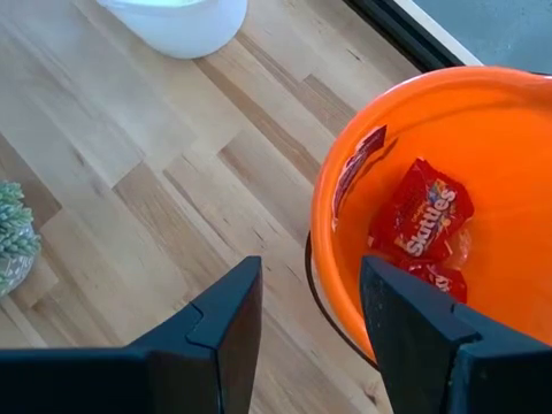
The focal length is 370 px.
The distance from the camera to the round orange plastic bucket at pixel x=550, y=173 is 8.5 inches.
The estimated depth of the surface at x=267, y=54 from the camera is 13.6 inches.
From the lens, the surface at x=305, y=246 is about 12.6 inches away.
